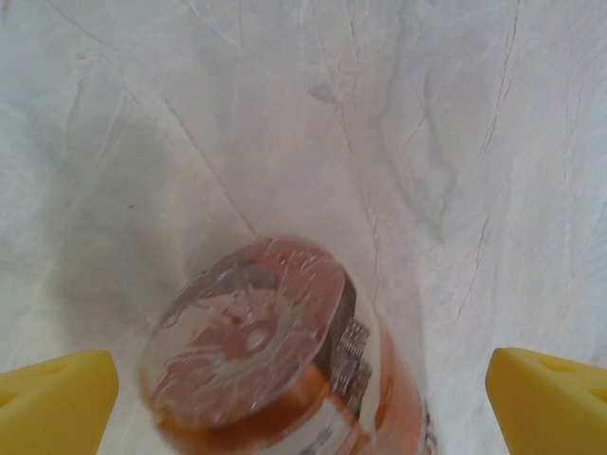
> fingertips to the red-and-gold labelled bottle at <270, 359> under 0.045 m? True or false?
True.
